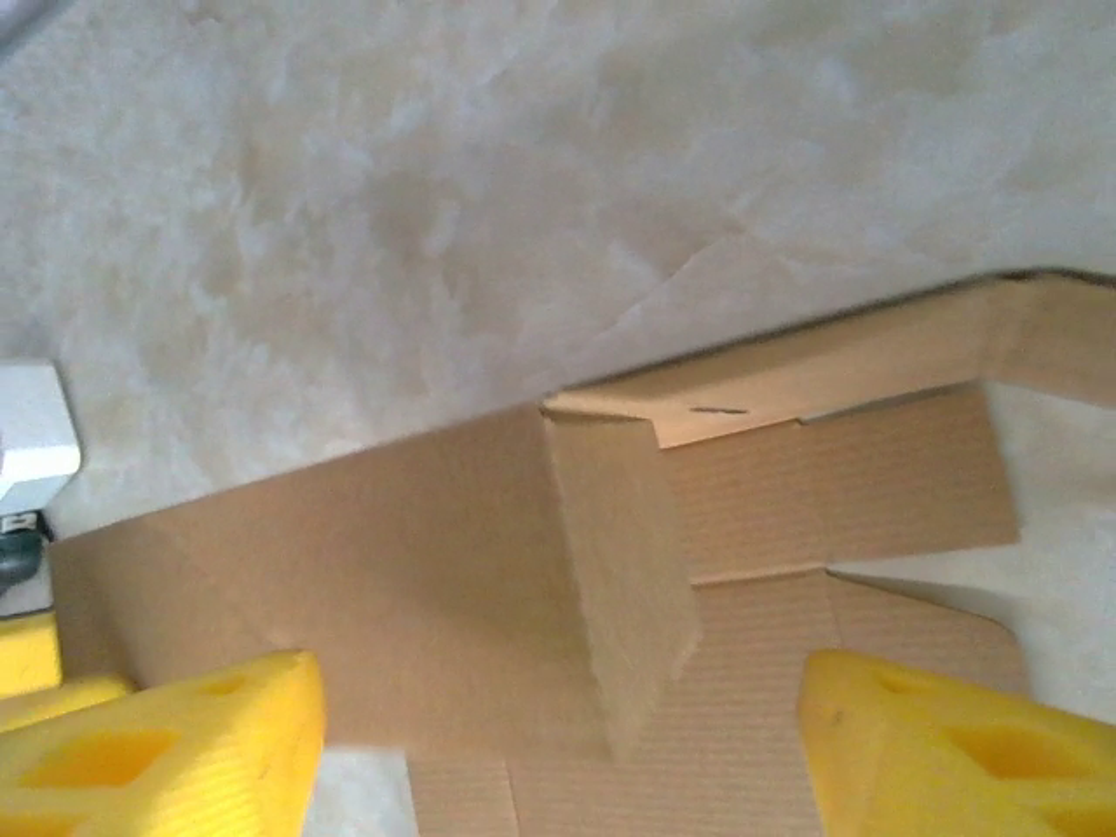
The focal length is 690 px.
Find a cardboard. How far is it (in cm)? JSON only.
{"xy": [478, 576], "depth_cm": 10.2}
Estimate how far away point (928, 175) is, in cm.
19.9
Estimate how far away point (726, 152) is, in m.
0.23
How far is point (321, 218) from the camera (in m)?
0.33
